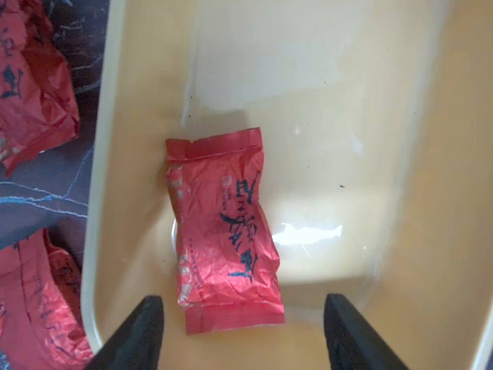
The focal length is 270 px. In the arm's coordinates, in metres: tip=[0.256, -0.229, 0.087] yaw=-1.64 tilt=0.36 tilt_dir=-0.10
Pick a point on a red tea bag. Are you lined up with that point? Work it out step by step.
Red tea bag: pixel (229, 293)
Where the gripper would land: (242, 253)
Gap right in the image ~ -0.008 m
Gap up in the image ~ -0.022 m
Image right, in the arm's axes = (cos(yaw), sin(yaw)) = (cos(-1.64), sin(-1.64)) = (-0.069, -0.998)
Image up, in the arm's axes = (-sin(yaw), cos(yaw)) = (0.998, -0.069)
Move = gap right * image right + gap up * image up = -0.008 * (-0.069, -0.998) + (-0.022) * (0.998, -0.069) = (-0.021, 0.010) m
New position = tip + move = (0.256, -0.229) + (-0.021, 0.010) = (0.235, -0.219) m
Distance to move = sqrt((-0.021)**2 + 0.010**2) = 0.023 m
Lined up (within 0.02 m)? 0.023 >= 0.02, so no
